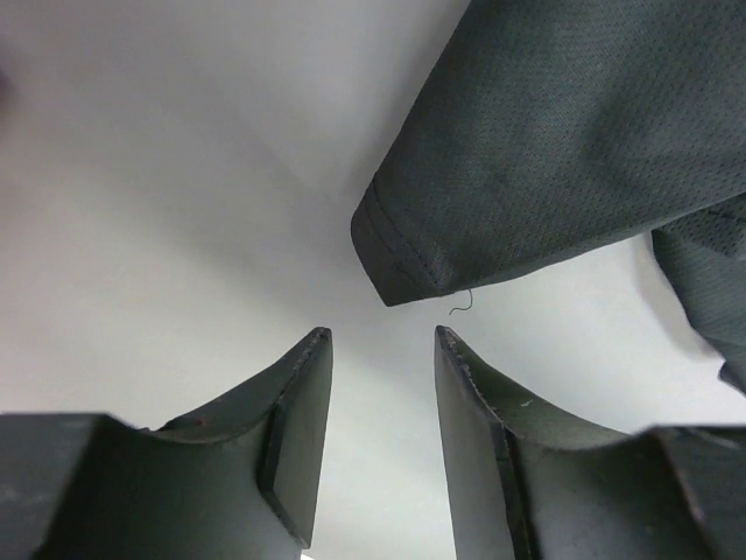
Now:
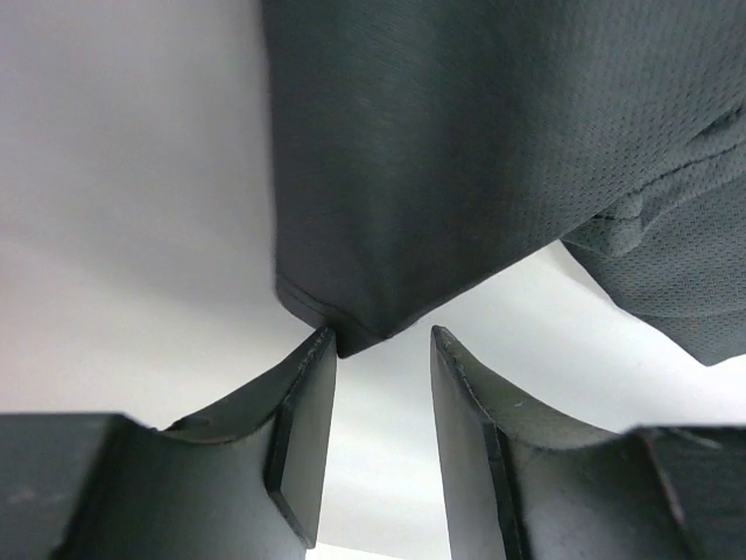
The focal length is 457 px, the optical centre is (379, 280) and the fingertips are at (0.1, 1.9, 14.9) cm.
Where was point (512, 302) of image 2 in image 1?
[576, 308]
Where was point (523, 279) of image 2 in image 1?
[595, 285]
